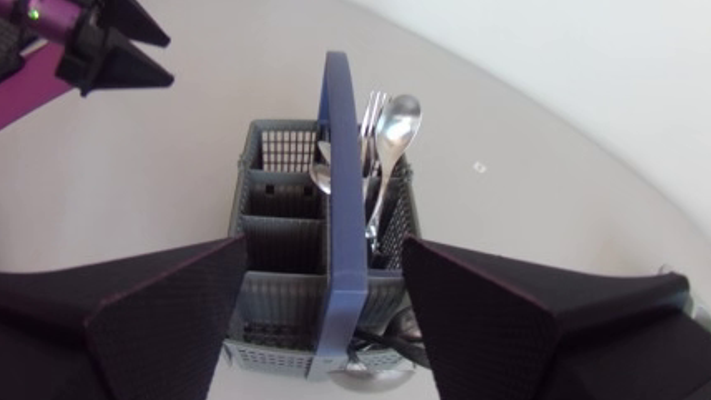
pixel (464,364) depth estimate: 8 cm.
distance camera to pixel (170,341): 6 cm.
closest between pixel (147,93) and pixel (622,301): Pixel (622,301).
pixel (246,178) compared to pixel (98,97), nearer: Pixel (246,178).
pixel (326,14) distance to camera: 78 cm.
